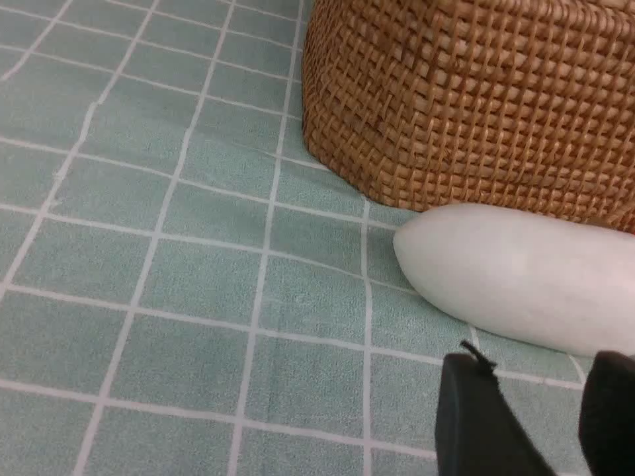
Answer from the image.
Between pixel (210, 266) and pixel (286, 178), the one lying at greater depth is pixel (286, 178).
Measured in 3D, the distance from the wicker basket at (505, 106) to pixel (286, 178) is 108 mm.
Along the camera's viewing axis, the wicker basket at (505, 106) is 267 mm out.
